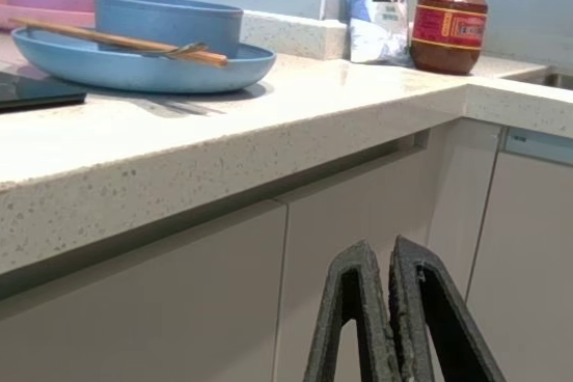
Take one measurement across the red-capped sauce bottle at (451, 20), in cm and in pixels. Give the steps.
Actual span ≈ 8.8 cm
Edge pixels: (415, 15), (485, 26)
Span in the image = √((485 − 415)² + (26 − 15)²) = 71 px
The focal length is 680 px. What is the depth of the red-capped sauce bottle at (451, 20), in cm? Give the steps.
Distance from the camera = focal length × actual span / span in the image = 680 × 8.8 / 71 = 84.3 cm
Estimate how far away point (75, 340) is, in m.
0.391
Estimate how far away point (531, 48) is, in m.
1.359
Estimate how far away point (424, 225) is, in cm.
82.4
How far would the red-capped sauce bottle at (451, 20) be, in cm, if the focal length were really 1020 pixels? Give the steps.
Distance from the camera = focal length × actual span / span in the image = 1020 × 8.8 / 71 = 126.4 cm
